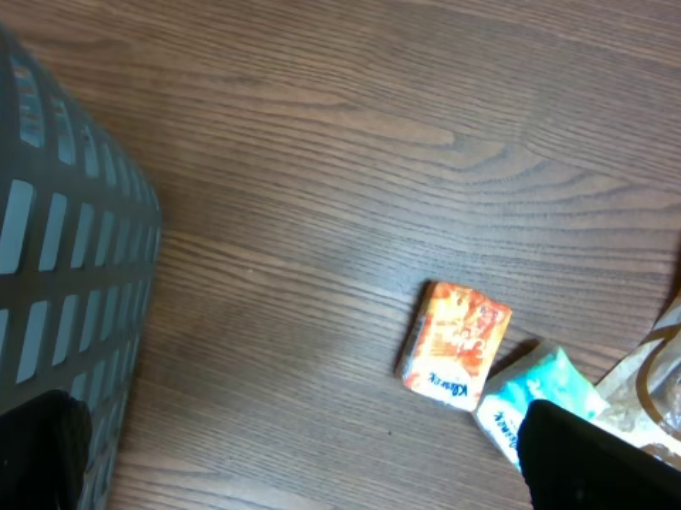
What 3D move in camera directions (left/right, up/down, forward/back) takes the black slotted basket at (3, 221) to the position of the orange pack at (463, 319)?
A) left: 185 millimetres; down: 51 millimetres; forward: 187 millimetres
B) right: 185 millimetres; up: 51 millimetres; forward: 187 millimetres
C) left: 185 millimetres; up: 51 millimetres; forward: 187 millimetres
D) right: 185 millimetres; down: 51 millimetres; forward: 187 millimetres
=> D
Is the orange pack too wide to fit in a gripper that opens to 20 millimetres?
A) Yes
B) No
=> A
